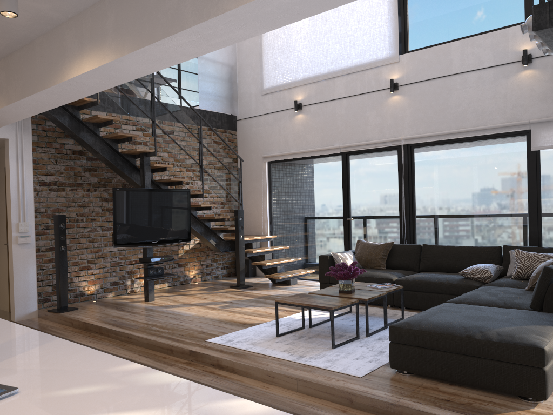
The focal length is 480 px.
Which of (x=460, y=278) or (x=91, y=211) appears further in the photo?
(x=91, y=211)

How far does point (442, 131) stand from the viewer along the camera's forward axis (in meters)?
6.36

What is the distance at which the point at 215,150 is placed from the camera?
23.5ft

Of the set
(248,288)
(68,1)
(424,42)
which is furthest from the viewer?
(248,288)

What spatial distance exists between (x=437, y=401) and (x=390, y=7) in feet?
18.6

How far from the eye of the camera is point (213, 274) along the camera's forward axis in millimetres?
8370

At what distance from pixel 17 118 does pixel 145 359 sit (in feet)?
9.45

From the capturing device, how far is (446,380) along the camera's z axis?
10.3 feet

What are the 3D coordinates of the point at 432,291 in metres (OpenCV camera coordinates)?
(1.70, 0.84, 5.24)

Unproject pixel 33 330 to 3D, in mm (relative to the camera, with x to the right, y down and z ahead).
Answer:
(-1016, 486, 2004)

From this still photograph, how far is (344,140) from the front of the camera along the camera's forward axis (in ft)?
24.1

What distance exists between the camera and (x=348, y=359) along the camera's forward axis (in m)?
3.73

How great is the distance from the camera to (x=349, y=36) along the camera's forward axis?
23.7 feet

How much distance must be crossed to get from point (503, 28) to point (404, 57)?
4.21 feet

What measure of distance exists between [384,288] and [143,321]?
8.61ft

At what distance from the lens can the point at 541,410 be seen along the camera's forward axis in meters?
2.72

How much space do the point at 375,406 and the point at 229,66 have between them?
7.06 metres

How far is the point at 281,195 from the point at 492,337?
18.3 feet

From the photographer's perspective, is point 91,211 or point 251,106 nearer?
point 91,211

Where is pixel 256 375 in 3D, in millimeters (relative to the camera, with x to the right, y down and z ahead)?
(-153, 1212, 3619)

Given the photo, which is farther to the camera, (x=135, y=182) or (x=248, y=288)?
(x=248, y=288)

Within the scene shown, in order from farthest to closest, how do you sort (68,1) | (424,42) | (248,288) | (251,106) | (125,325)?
1. (251,106)
2. (248,288)
3. (424,42)
4. (125,325)
5. (68,1)

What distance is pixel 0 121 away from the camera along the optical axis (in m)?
5.13
